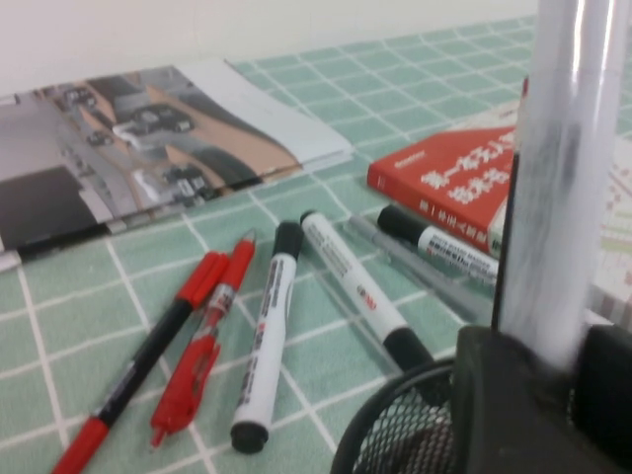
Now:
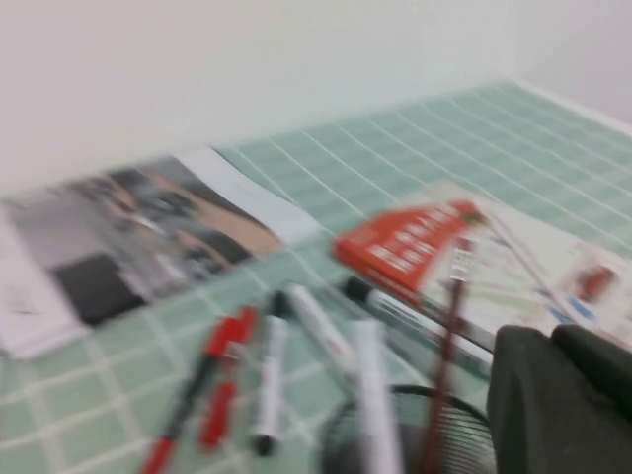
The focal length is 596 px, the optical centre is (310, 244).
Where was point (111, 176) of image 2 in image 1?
[90, 83]
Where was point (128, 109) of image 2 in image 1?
out of view
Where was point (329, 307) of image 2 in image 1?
[360, 247]
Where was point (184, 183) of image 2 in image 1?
[180, 94]
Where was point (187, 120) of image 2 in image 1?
[192, 22]
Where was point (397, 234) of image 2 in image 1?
[457, 159]
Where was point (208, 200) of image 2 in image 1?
[210, 115]
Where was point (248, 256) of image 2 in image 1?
[256, 180]
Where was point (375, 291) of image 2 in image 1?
[427, 228]
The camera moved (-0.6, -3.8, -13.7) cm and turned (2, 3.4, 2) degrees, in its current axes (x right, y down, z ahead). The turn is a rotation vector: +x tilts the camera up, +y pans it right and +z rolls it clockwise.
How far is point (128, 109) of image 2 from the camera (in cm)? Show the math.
In image 1: out of view, so can't triangulate
Estimated depth ~ 64.6 cm
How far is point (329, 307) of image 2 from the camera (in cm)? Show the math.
In image 1: (360, 247)
Lens distortion: small
Without the rotation = (360, 247) rotated by (-2, -3.4, -2) degrees = (325, 267)
Parallax in y = 267 - 307 = -40 px
Pixels from centre = 267 - 244 = 23 px
Depth = (focal length * move down - pixels from centre * move ahead) / parallax = (596 * (-3.8) - 23 * (-13.7)) / (-40) = (-2264.8 - (-315.1)) / (-40) = -1949.7 / (-40) = 48.7 cm
